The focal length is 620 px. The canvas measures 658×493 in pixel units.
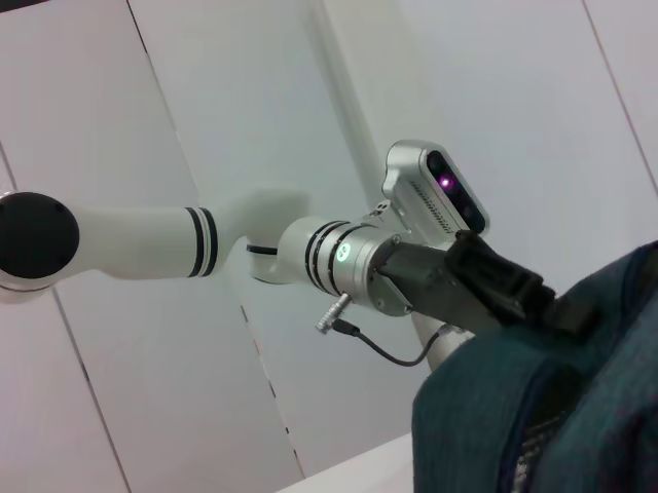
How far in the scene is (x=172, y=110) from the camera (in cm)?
141.0

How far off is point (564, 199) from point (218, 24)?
0.93 meters

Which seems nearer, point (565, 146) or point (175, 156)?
point (565, 146)

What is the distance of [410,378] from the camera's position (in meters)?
1.42

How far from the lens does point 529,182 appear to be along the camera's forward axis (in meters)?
0.85

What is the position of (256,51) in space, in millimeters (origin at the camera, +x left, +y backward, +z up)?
(177, -1395, 439)

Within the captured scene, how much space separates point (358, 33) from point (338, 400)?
31.41 inches

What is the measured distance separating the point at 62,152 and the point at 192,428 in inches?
27.01

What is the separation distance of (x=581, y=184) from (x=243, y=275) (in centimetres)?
86.7

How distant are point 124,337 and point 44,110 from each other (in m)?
0.54

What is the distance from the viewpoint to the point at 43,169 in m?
1.40

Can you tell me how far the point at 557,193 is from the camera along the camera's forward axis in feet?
2.63

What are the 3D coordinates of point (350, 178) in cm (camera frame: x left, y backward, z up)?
(-3.1, -139.6, 15.8)

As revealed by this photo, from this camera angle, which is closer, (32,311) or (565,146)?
(565,146)

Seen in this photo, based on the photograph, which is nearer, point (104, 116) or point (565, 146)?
point (565, 146)

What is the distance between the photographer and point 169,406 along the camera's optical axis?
4.634ft

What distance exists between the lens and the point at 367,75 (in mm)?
1210

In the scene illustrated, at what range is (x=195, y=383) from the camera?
1425mm

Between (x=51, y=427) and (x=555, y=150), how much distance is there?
118.7 centimetres

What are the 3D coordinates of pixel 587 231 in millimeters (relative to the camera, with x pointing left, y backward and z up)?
(-310, -775, 21)

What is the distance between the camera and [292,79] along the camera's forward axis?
1392mm
